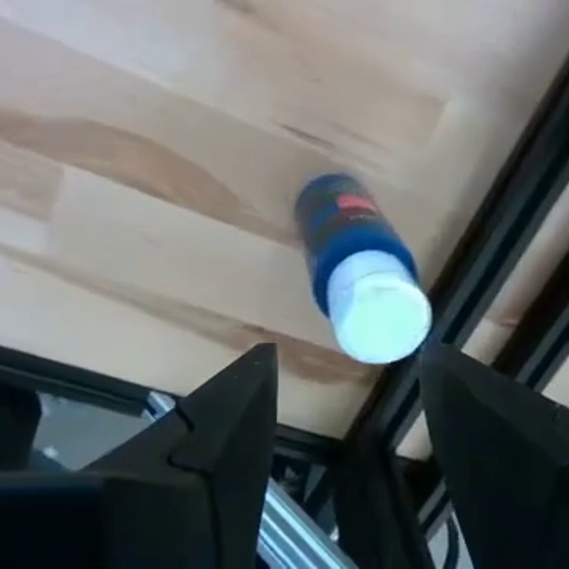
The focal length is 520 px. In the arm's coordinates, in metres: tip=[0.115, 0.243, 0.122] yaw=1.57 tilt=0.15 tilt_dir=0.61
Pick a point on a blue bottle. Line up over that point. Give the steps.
Blue bottle: pixel (354, 261)
Where the gripper would land: (329, 249)
Error right in the picture ≈ 0.007 m
Error up in the picture ≈ 0.000 m
Picture right, in the arm's axes = (cos(yaw), sin(yaw)) = (cos(1.57), sin(1.57)) = (0.001, 1.000)
Picture up, in the arm's axes = (-sin(yaw), cos(yaw)) = (-1.000, 0.001)
Move = error right × picture right + error up × picture up = 0.007 × (0.001, 1.000) + 0.000 × (-1.000, 0.001) = (0.000, 0.007) m
New position = tip + move = (0.115, 0.243) + (0.000, 0.007) = (0.115, 0.250) m
Length of the move = √(0.000² + 0.007²) = 0.007 m
Lined up to begin with (within 0.02 m)? 0.007 < 0.02, so yes
